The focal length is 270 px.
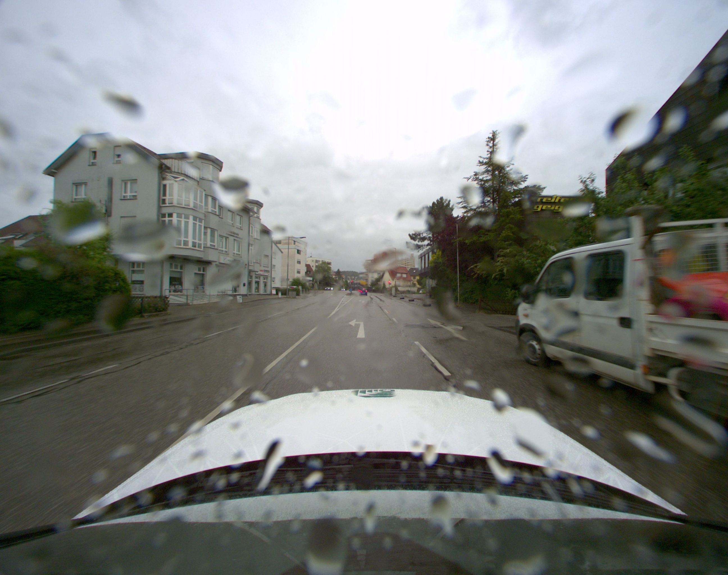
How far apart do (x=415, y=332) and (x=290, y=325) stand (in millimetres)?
5197

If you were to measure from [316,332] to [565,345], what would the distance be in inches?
278

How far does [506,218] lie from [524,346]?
15001 mm

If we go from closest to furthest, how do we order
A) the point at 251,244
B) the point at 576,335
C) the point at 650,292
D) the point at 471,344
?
the point at 650,292 → the point at 576,335 → the point at 471,344 → the point at 251,244

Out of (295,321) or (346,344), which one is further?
(295,321)

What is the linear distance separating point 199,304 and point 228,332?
13.5 metres

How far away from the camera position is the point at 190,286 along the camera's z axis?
22.9 meters

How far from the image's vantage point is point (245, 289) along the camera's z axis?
30.4 m

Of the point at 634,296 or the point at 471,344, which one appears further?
the point at 471,344

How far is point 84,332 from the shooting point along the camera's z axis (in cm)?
1012

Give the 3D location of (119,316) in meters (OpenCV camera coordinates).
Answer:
(-10.49, 1.29, 11.45)

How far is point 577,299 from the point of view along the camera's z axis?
406 centimetres

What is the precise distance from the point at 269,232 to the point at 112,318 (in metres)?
31.3

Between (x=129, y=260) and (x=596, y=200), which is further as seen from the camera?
(x=129, y=260)

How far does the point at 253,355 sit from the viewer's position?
20.4 ft

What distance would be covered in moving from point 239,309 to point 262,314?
3.61m

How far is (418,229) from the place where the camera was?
34.8 m

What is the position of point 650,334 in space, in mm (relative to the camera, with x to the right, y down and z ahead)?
(3141, 540, 3045)

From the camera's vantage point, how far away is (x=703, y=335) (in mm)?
2575

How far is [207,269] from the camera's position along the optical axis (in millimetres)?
24898

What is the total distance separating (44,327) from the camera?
885cm

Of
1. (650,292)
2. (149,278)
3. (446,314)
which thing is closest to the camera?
(650,292)

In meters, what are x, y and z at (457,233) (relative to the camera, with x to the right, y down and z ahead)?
(7.01, -4.06, 21.51)
